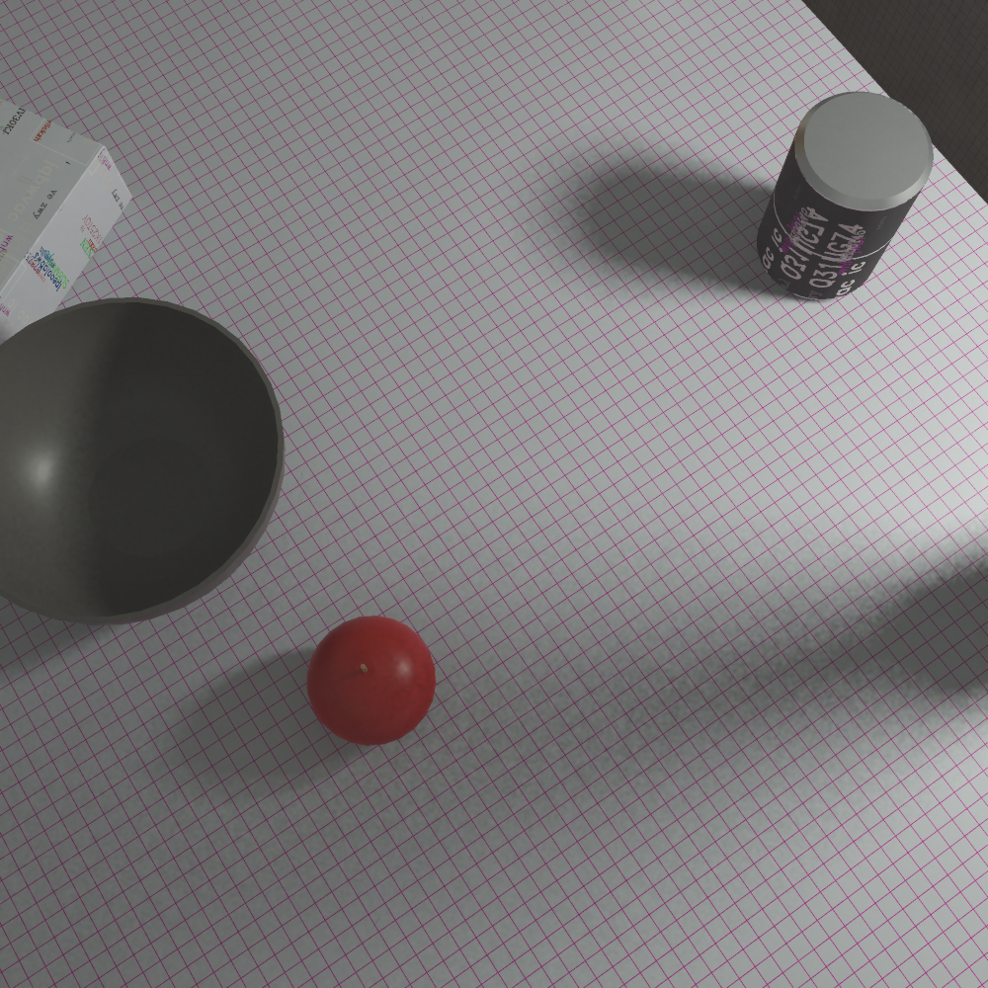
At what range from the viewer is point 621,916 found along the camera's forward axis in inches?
24.53

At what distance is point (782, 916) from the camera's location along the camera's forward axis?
0.622 m

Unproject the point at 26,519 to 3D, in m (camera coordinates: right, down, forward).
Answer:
(-0.261, 0.014, 0.668)

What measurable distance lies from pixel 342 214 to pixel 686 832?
0.423m

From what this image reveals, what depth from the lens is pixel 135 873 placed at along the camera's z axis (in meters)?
0.631

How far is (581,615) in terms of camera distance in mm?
673

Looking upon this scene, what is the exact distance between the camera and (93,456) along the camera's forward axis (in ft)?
2.288

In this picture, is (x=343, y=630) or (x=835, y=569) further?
(x=835, y=569)

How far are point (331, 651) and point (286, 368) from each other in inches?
7.71

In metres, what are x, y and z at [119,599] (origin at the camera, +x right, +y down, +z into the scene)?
(-0.205, 0.057, 0.654)

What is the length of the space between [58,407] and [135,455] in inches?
1.98

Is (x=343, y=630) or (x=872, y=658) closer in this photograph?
(x=343, y=630)

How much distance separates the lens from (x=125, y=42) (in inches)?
31.26

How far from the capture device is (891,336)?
28.51 inches

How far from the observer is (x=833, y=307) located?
2.396 feet

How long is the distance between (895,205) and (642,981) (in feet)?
1.392

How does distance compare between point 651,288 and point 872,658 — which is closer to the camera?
point 872,658
